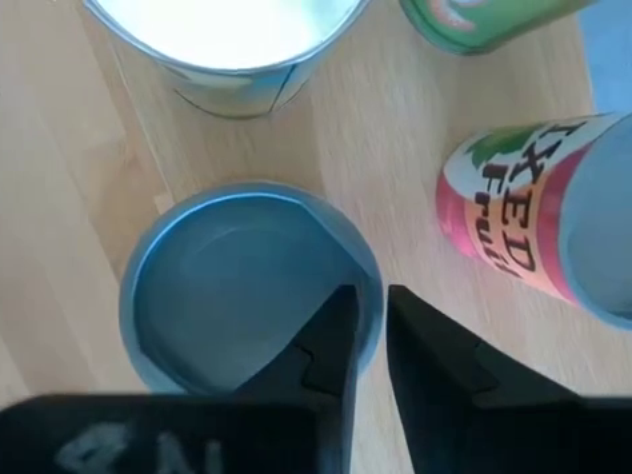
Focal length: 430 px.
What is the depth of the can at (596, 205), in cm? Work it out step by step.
Physical size: about 6.2 cm
Edge pixels: (583, 117), (614, 323)
Size in pixels = sqrt((614 - 583)^2 + (323 - 117)^2) = 208 px
Distance from the camera = focal length * physical size / size in pixels = 430 * 6.2 / 208 = 12.8 cm
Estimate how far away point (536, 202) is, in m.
0.13
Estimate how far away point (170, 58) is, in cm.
8.5
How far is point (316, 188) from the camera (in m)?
0.19
